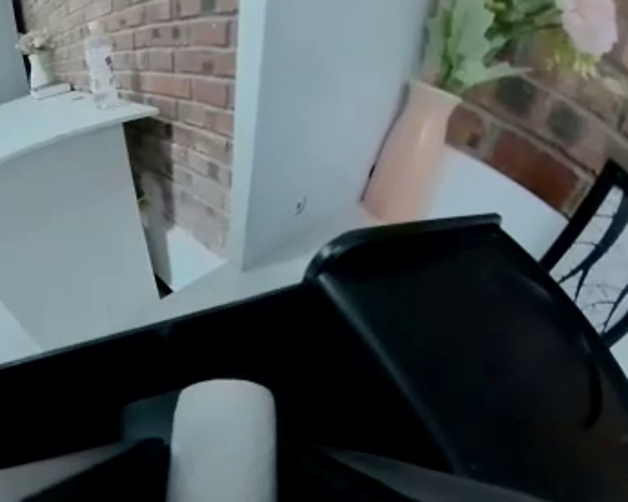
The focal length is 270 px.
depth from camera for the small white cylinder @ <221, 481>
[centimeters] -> about 5.9cm
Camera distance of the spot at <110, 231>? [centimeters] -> about 54.1cm
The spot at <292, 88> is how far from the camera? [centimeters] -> about 14.4cm
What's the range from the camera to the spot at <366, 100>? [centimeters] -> about 20.8cm
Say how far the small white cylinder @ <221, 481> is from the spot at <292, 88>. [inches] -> about 7.0in
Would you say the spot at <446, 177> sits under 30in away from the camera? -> yes
